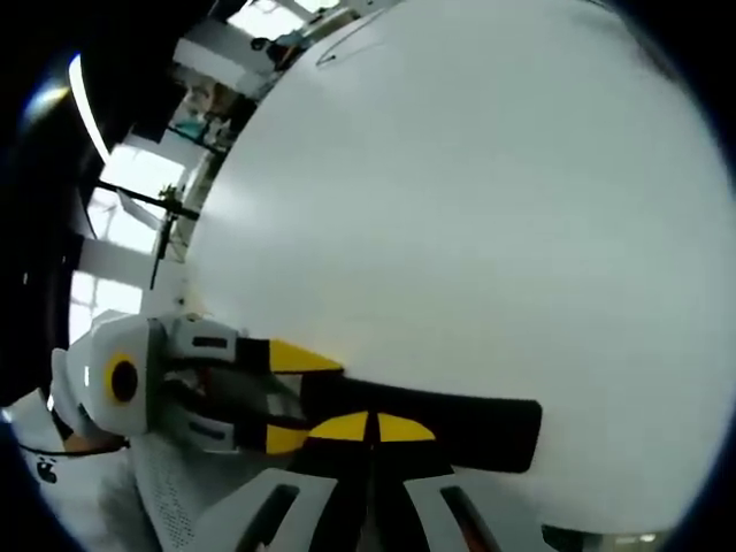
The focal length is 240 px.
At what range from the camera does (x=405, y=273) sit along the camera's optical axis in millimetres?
162

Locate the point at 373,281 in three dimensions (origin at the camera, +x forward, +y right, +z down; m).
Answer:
(0.176, 0.002, -0.012)

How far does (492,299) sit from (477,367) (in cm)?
3.9

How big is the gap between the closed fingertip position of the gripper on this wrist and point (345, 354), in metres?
0.059

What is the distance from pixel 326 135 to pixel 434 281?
0.258 metres

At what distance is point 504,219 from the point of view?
12.7 cm

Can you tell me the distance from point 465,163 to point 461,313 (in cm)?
10.8

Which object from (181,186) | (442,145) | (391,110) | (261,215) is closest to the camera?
(442,145)

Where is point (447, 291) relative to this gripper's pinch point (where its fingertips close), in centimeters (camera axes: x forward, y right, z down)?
(1.4, 3.5, -5.9)

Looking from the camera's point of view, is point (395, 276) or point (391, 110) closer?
point (395, 276)

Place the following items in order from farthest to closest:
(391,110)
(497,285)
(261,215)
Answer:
(261,215), (391,110), (497,285)

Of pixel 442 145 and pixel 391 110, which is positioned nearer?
pixel 442 145

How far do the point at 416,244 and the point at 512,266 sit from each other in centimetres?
6.6

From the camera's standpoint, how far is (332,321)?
7.54 inches

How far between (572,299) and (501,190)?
0.265ft

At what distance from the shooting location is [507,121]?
0.130 meters

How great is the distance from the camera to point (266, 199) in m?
0.321

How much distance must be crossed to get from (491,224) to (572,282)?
0.060 meters

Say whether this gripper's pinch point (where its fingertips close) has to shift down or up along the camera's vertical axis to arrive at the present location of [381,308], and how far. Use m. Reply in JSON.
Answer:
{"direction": "up", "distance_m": 0.047}

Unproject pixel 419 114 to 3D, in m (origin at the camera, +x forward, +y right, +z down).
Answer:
(0.183, 0.047, -0.176)

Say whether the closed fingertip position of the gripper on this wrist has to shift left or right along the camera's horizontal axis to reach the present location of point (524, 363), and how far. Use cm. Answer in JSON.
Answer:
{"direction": "right", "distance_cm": 7.1}

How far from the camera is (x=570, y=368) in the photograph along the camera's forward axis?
0.091 metres

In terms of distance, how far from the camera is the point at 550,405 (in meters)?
0.093

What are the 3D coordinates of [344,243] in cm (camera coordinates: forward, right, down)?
(20.1, -2.2, -4.6)

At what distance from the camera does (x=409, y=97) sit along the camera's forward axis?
19.5 centimetres

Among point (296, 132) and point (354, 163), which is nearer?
point (354, 163)

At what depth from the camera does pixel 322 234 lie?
0.725 feet
